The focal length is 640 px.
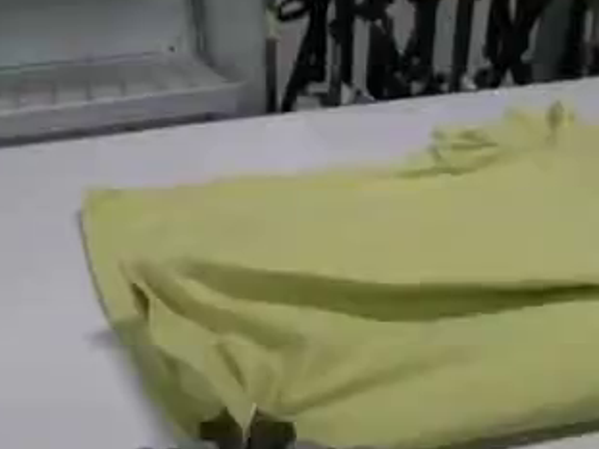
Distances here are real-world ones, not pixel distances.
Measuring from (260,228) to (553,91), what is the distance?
446 millimetres

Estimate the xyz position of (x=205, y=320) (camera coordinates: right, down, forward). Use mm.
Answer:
(-45, 45, 295)

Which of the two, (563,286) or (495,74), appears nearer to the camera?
(563,286)

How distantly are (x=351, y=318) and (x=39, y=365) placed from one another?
143mm

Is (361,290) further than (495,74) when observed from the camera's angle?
No

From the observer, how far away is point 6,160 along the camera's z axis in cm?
52.2

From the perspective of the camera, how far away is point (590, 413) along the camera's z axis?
248 mm

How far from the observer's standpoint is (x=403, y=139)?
1.826ft

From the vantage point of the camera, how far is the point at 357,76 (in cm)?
119.3

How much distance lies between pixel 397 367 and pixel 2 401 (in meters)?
0.157

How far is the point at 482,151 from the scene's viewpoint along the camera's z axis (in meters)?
0.521

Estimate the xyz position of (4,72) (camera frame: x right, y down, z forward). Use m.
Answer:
(-0.577, -0.299, 1.198)

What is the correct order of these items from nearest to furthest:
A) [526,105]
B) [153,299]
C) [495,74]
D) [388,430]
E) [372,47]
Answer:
[388,430] → [153,299] → [526,105] → [372,47] → [495,74]

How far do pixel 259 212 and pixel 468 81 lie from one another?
114.3 centimetres

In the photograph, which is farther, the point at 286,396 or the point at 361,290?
the point at 361,290

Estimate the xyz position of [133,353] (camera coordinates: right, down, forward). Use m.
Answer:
(-0.072, 0.056, 0.266)

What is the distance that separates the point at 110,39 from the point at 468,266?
114.6 cm

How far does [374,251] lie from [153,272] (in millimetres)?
122

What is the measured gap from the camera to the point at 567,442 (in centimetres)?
23.3

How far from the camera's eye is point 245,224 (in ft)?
1.279

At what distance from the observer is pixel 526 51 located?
1.518 meters

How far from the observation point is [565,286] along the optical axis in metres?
0.330

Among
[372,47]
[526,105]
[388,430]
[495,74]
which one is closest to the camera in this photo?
[388,430]
